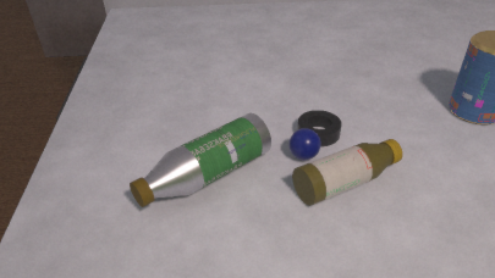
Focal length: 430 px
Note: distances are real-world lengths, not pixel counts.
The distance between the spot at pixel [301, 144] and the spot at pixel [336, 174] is 2.8 inches.
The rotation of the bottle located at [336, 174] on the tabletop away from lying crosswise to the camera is 28°.
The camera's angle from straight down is 52°.
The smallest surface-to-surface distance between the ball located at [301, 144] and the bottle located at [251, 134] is 0.9 inches.
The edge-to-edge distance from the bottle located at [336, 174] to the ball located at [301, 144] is 0.9 inches.
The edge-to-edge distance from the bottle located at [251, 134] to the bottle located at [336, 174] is 2.1 inches.
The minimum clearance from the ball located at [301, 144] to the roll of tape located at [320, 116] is 0.2 inches.
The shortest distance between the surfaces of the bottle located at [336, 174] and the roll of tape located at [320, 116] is 1.8 inches.
